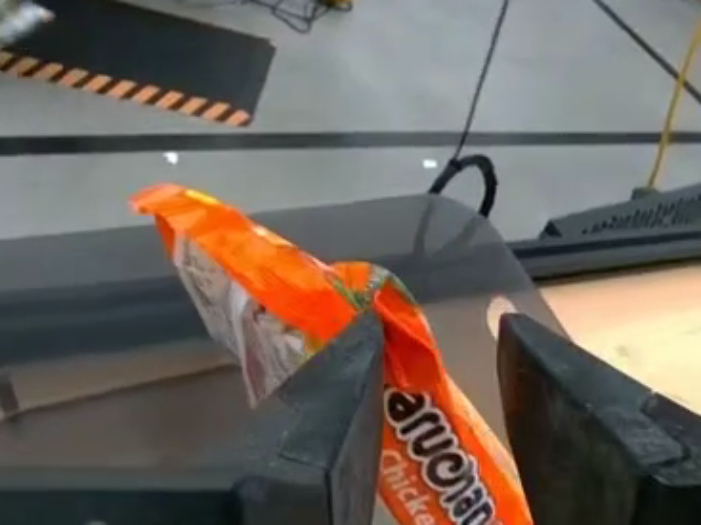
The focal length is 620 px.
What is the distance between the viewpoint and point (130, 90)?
169.1 centimetres

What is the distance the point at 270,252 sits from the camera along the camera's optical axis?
0.13m

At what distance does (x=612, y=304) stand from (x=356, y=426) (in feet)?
0.98

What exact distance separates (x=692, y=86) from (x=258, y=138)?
1961 millimetres

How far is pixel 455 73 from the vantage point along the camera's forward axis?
216.1 cm

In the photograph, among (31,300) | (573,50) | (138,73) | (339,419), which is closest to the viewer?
(339,419)

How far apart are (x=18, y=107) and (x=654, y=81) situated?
2335 millimetres

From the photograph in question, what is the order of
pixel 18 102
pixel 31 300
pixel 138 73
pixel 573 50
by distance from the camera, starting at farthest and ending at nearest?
pixel 573 50, pixel 138 73, pixel 18 102, pixel 31 300

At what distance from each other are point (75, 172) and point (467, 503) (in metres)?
1.50

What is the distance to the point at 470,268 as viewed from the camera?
8.76 inches

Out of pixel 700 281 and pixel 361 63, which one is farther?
pixel 361 63

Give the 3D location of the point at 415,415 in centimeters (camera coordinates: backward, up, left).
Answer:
(-11.1, -2.7, -1.2)

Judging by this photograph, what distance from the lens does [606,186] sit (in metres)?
1.91

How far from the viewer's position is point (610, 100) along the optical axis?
7.544ft

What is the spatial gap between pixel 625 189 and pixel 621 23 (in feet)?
4.59

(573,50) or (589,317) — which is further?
(573,50)

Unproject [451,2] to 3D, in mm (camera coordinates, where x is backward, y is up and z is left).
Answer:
(-2551, 1096, -428)

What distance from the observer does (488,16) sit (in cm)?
254.6

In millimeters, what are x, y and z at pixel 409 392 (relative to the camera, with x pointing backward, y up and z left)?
(-110, -23, -11)

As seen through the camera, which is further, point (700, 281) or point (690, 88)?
point (690, 88)

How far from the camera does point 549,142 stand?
6.566 ft

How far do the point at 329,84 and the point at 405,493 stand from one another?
1.91m

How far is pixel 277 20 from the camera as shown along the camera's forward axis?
6.946 ft
